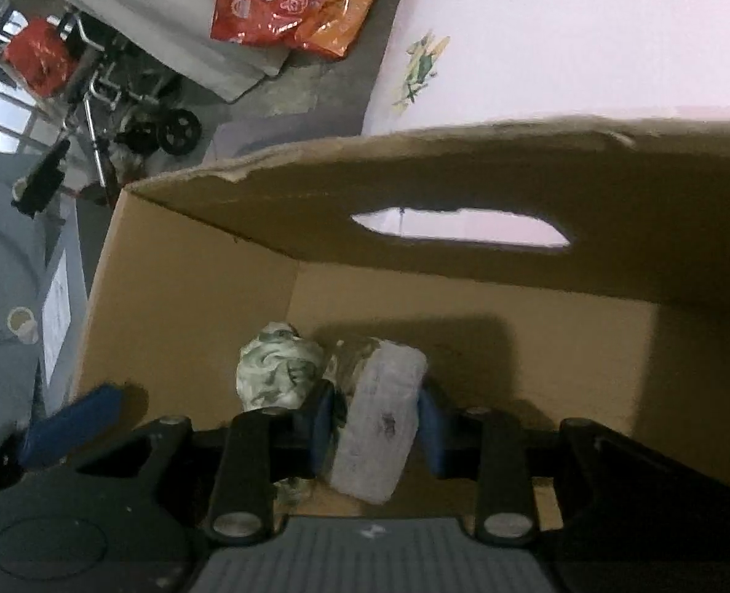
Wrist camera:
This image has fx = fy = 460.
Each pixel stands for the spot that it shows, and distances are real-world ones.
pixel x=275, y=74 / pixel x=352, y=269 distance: 118.1 centimetres
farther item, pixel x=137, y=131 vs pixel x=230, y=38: pixel x=137, y=131
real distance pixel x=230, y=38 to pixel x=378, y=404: 117.9 centimetres
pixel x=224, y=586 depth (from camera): 4.6 centimetres
